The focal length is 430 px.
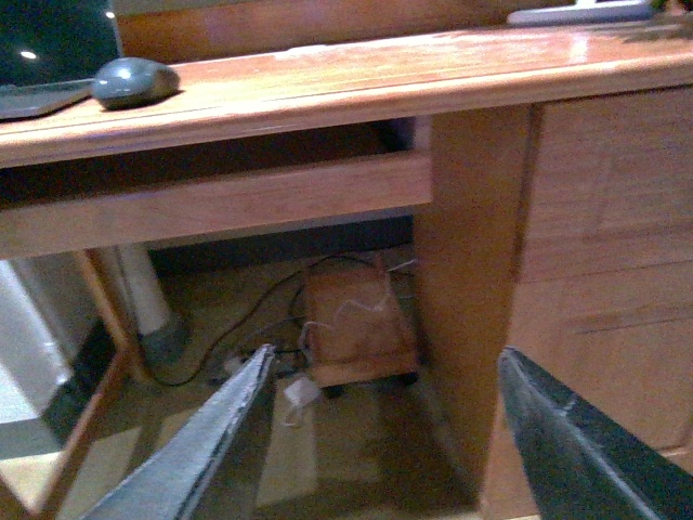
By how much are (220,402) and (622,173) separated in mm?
466

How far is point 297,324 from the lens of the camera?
1.29m

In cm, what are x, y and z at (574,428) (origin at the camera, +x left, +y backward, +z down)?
(-3.9, -7.3, 2.8)

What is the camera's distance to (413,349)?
1.01m

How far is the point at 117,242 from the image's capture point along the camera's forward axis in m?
0.38

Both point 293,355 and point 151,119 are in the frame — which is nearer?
point 151,119

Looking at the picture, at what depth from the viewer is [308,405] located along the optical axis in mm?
1013

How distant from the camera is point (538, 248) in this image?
1.518 feet

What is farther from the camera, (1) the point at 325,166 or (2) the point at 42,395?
(2) the point at 42,395

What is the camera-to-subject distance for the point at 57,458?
92.7 cm

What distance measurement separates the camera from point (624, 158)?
0.41m

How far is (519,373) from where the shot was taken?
3.55 inches

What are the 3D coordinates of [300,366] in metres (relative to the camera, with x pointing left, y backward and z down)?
(0.121, -1.129, 0.266)

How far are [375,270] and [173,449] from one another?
1.26m

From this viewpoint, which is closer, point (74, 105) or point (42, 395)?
point (74, 105)

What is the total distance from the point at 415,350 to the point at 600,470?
962 mm

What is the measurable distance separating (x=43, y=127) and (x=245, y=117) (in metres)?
0.17

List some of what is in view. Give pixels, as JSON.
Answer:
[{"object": "wooden rolling board", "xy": [353, 324]}]
